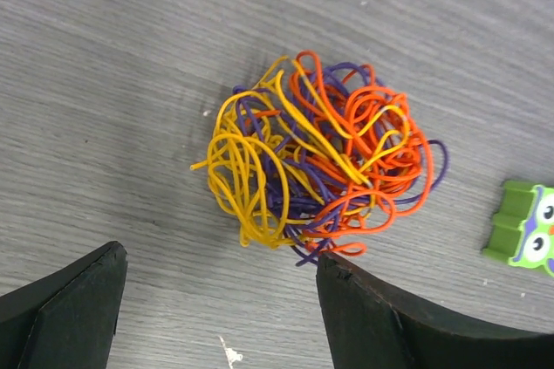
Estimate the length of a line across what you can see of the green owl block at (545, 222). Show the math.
Real span: about 4.8 cm
Edges: (538, 268), (551, 187)
Apparent span = sqrt((551 - 538)^2 + (268 - 187)^2) = 82 px
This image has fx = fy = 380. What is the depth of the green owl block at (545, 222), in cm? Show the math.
Distance from the camera = focal length * real span / apparent span = 380 * 4.8 / 82 = 22.2 cm
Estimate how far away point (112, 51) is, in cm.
16.0
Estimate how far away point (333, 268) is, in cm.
12.6
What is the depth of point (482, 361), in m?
0.05
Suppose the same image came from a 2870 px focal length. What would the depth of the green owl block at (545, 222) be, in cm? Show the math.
Distance from the camera = focal length * real span / apparent span = 2870 * 4.8 / 82 = 168.0 cm
